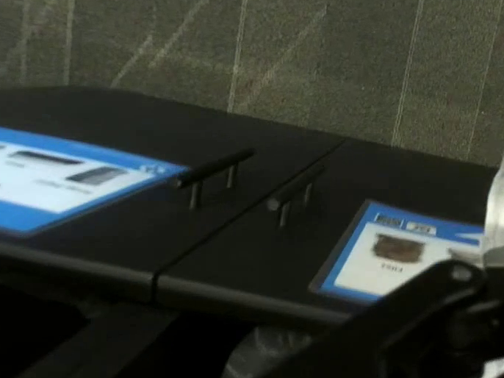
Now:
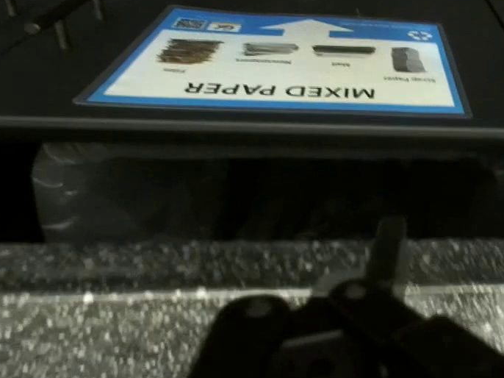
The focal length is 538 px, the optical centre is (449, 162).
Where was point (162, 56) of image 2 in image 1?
[376, 251]
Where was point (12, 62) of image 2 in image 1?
[241, 234]
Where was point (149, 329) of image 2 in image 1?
out of view
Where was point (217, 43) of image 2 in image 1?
[421, 244]
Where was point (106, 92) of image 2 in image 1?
[336, 282]
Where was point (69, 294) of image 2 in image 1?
out of view
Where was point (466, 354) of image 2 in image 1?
on the gripper
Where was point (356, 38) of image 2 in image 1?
out of view
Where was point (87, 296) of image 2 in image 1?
out of view
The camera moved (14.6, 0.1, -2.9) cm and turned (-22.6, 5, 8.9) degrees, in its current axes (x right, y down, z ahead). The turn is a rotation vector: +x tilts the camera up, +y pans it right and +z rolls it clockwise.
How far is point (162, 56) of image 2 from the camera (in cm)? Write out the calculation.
In image 1: (376, 251)
Lens distortion: small
Corrected for the turn = (376, 251) rotated by (22.6, -5, -8.9) degrees = (324, 51)
Disparity in x = 324 - 162 = 162 px
Pixels from centre = 324 - 449 = -125 px
Depth = (focal length × move right - pixels from centre × move ahead) / disparity = (538 × 14.6 - (-125) × (-2.9)) / 162 = (7854.8 - 362.5) / 162 = 7492.3 / 162 = 46.2 cm
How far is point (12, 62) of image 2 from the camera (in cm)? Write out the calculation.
In image 1: (241, 234)
Lens distortion: small
Corrected for the turn = (241, 234) rotated by (22.6, -5, -8.9) degrees = (179, 55)
Disparity in x = 179 - 12 = 167 px
Pixels from centre = 179 - 449 = -270 px
Depth = (focal length × move right - pixels from centre × move ahead) / disparity = (538 × 14.6 - (-270) × (-2.9)) / 167 = (7854.8 - 783) / 167 = 7071.8 / 167 = 42.3 cm
